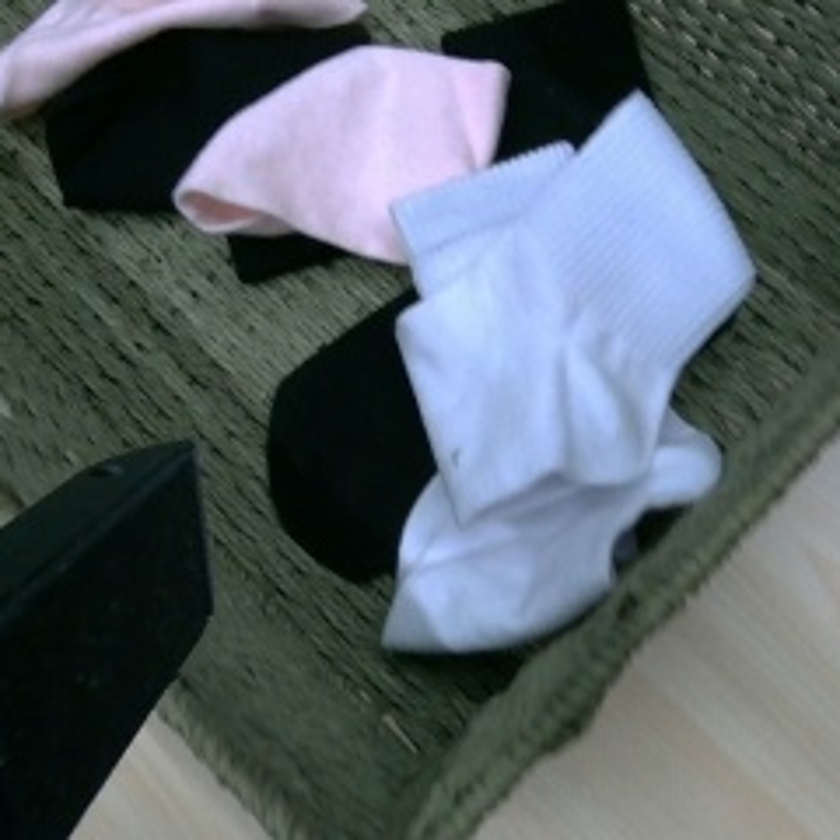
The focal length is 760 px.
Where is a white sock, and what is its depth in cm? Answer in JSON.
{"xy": [551, 344], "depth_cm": 25.5}
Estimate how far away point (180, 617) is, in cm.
8.3
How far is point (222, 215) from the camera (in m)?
0.251
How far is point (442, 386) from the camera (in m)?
0.248
